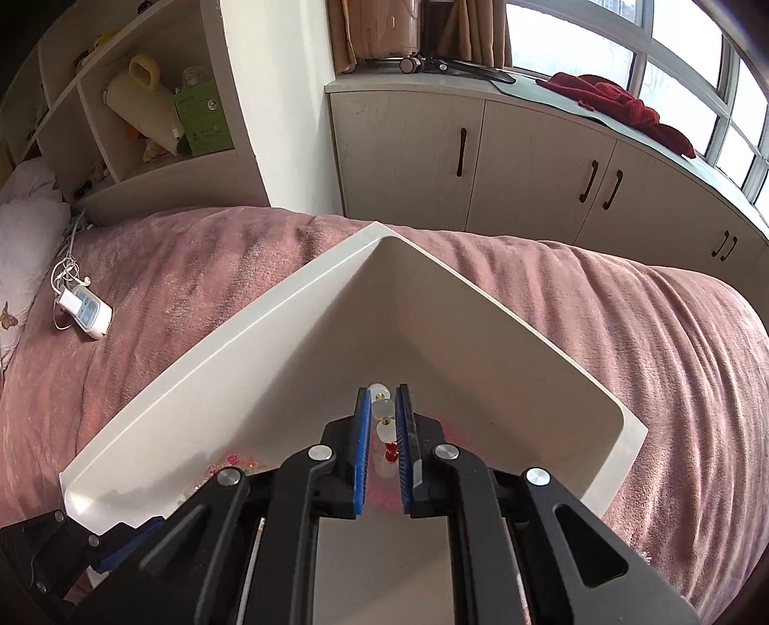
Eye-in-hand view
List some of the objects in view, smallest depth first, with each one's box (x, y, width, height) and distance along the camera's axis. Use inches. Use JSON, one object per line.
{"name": "white plastic box", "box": [61, 224, 586, 401], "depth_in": 6.6}
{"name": "green box", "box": [174, 81, 60, 75], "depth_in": 11.4}
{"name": "white cabinet", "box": [467, 101, 149, 142], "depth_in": 23.9}
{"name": "white cabinet", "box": [331, 91, 153, 140], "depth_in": 25.7}

